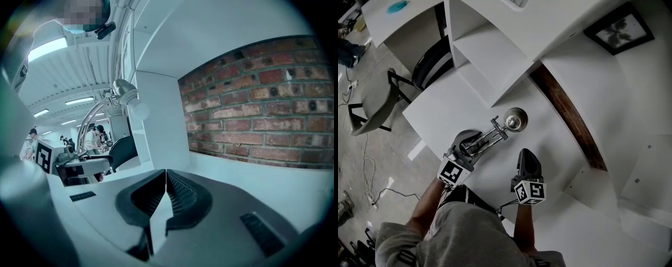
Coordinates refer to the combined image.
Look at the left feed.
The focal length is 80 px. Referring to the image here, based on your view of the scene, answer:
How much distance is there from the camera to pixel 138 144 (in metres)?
0.527

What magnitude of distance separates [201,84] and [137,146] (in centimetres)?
54.6

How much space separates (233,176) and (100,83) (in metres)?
3.778

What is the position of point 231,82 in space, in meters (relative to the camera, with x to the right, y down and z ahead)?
(0.267, -0.208, 0.246)

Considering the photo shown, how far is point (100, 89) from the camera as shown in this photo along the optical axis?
2.137 m

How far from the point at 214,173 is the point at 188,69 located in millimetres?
519

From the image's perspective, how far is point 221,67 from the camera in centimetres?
24.9

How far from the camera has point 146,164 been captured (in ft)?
1.726

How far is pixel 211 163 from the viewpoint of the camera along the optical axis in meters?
0.339

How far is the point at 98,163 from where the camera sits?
123mm

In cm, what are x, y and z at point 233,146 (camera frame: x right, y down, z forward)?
(30.5, 6.6, 30.2)

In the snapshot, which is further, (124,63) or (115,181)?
(124,63)

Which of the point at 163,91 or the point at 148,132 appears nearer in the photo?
the point at 148,132

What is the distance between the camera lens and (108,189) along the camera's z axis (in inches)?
1.74

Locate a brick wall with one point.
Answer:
(261, 103)

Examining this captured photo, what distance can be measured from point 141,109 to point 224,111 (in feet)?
1.133

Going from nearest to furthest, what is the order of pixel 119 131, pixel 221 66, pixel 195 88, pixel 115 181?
pixel 115 181 < pixel 221 66 < pixel 195 88 < pixel 119 131

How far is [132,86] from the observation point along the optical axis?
16.9 centimetres
